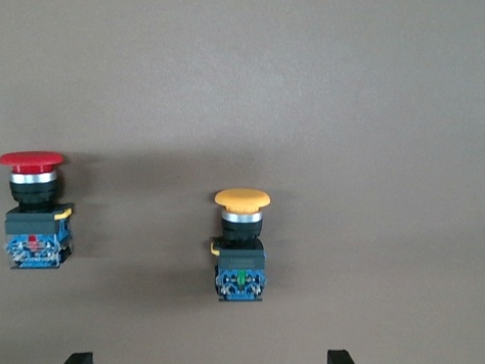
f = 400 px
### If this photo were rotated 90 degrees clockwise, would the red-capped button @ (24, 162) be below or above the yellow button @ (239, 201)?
above

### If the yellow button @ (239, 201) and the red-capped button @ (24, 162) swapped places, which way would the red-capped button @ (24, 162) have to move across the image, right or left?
right

